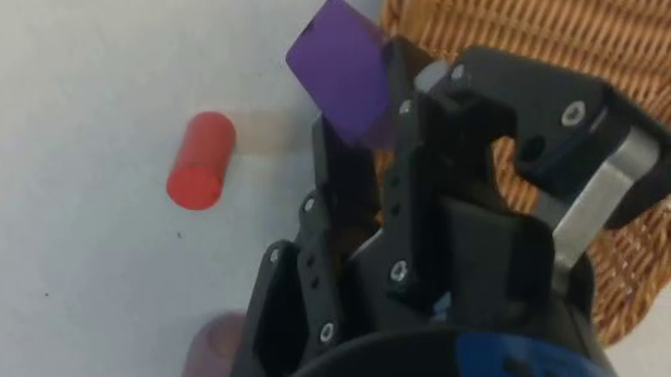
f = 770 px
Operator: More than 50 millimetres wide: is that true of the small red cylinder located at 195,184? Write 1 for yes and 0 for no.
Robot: 0
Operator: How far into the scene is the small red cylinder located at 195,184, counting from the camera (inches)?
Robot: 15.6
